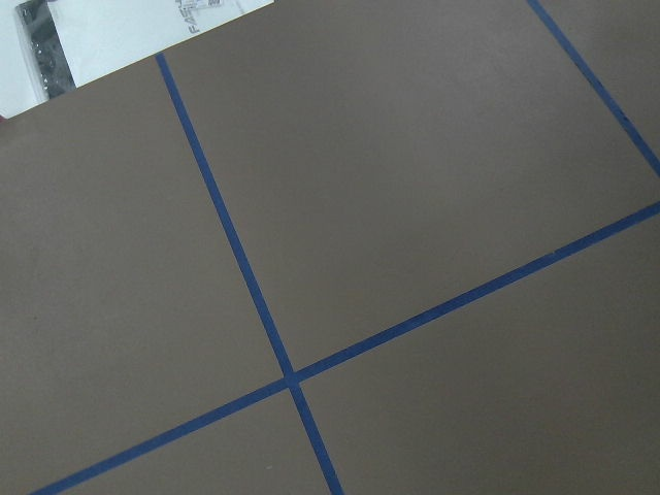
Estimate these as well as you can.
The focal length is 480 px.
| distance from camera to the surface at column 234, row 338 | 18 in |
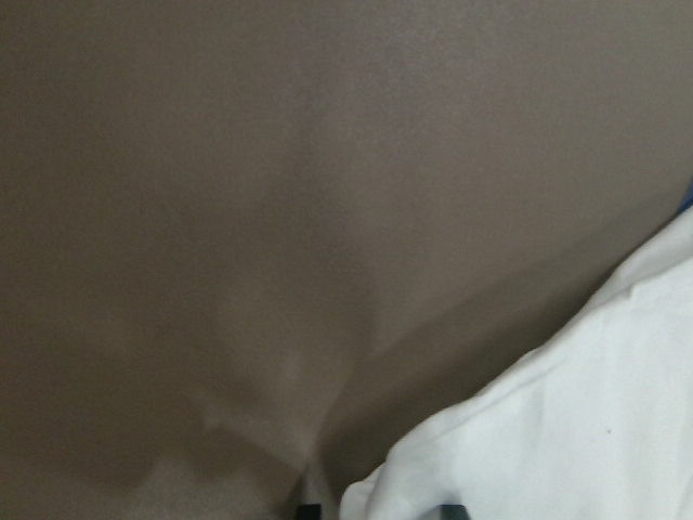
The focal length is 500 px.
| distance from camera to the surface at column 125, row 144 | 5 in |
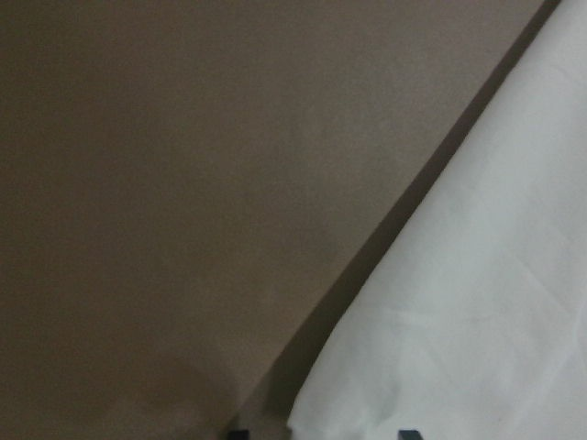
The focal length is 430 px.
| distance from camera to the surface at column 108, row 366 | 5 in |
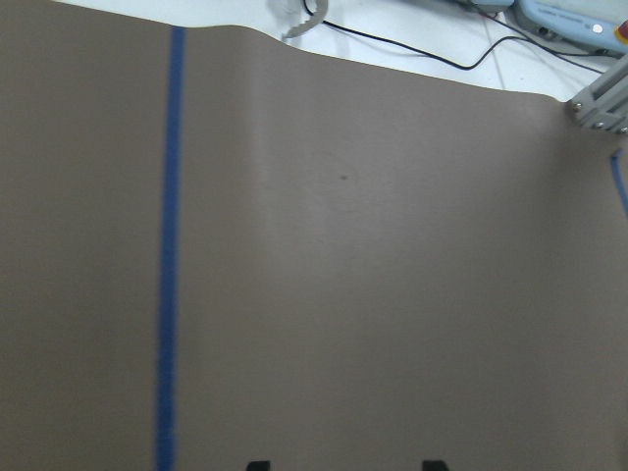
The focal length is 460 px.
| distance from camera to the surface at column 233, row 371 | 10 in |
